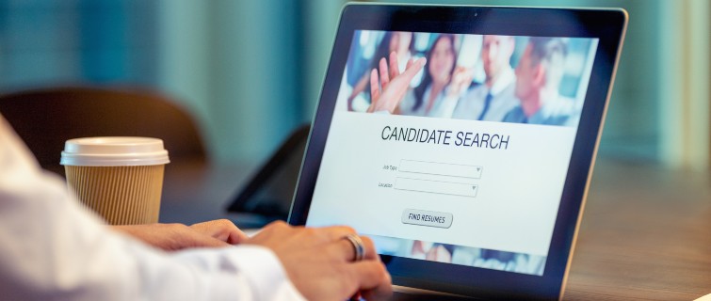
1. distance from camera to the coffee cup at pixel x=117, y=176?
1.200 m
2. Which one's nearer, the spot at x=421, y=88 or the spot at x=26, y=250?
the spot at x=26, y=250
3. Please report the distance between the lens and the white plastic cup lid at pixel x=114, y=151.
1.194 m
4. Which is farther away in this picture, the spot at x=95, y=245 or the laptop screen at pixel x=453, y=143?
the laptop screen at pixel x=453, y=143
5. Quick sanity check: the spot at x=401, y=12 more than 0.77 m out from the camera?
yes
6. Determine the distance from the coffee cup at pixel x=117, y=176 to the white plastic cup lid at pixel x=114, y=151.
0.022 m
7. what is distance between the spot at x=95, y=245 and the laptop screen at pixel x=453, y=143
0.368 m
